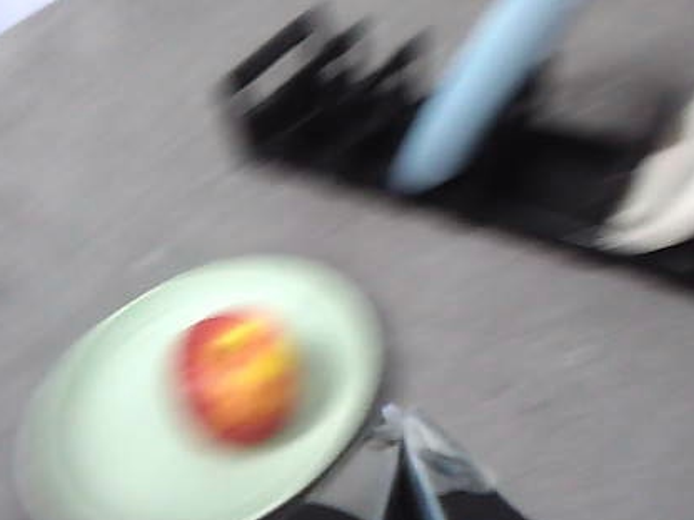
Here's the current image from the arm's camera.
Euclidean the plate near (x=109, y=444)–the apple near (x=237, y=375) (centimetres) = 11.9
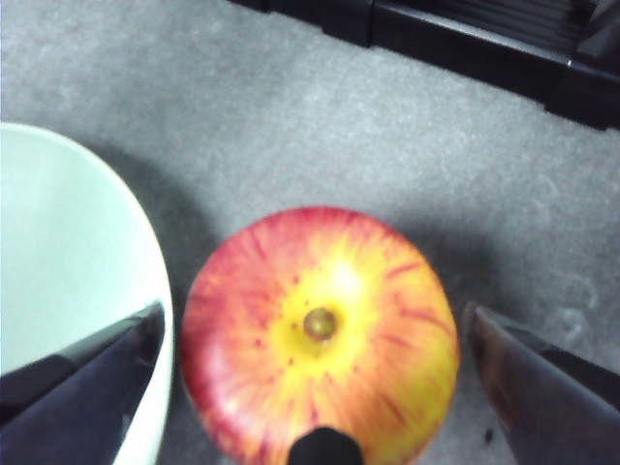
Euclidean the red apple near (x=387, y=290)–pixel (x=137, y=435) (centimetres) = 10.8
